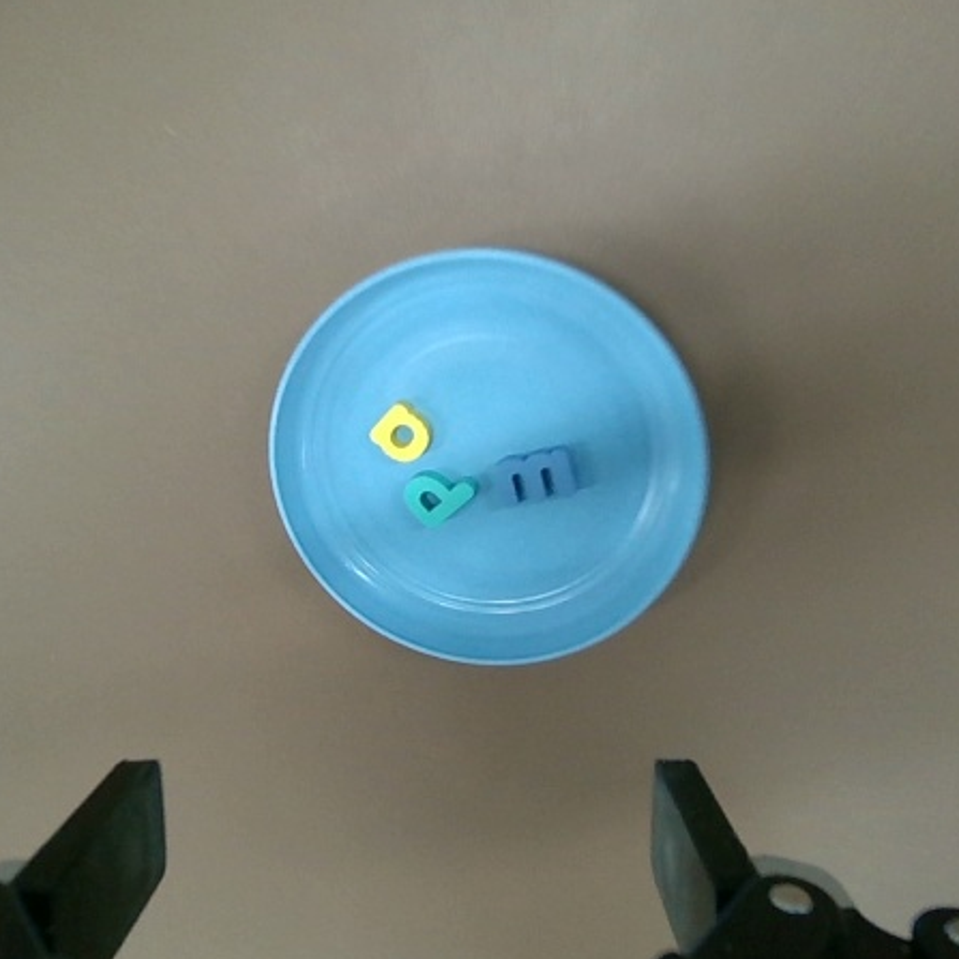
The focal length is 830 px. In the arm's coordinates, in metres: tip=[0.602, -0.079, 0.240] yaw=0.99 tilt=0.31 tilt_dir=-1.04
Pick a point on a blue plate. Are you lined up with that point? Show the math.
Blue plate: at (511, 348)
Where the gripper would land: (511, 415)
Offset right in the image ≈ -0.001 m
Offset up in the image ≈ 0.032 m
Image right, in the arm's axes = (cos(yaw), sin(yaw)) = (cos(0.99), sin(0.99)) = (0.549, 0.836)
Image up, in the arm's axes = (-sin(yaw), cos(yaw)) = (-0.836, 0.549)
Move = offset right × image right + offset up × image up = -0.001 × (0.549, 0.836) + 0.032 × (-0.836, 0.549) = (-0.027, 0.017) m
New position = tip + move = (0.602, -0.079) + (-0.027, 0.017) = (0.575, -0.062) m
Length of the move = √((-0.027)² + 0.017²) = 0.032 m
Lined up (within 0.02 m)? 0.032 ≥ 0.02, so no
